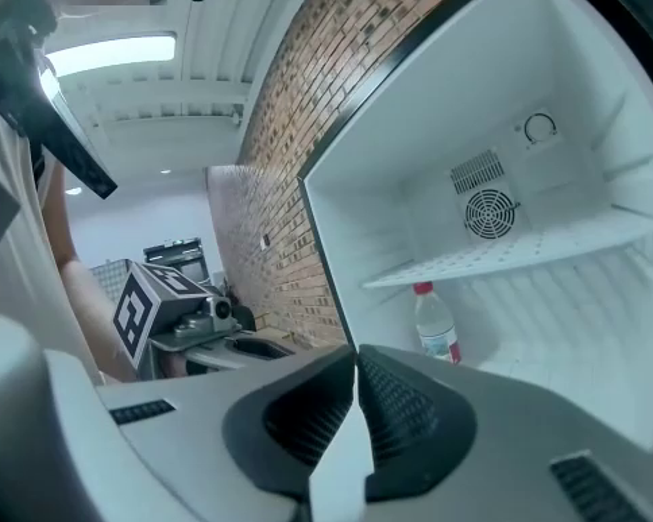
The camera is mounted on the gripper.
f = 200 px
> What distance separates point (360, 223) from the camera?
13.9 in
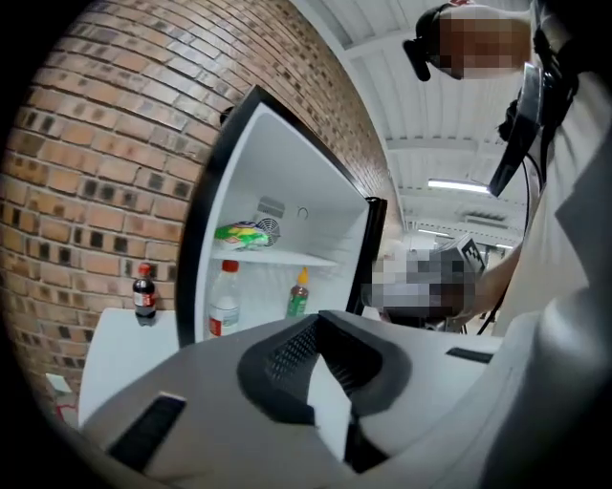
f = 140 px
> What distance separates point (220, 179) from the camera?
4.9 in
